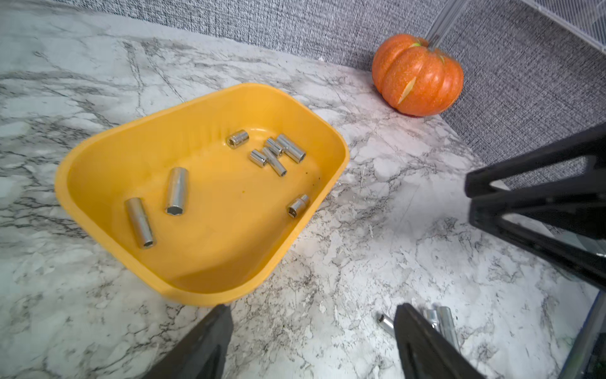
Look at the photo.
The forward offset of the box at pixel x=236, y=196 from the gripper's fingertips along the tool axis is 15 centimetres.
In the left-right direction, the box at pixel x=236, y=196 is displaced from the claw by 8 centimetres to the left.
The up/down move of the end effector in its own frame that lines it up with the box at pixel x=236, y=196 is 2 centimetres down.
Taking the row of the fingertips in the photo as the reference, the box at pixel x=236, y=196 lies above it.
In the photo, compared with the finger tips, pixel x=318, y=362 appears lower.
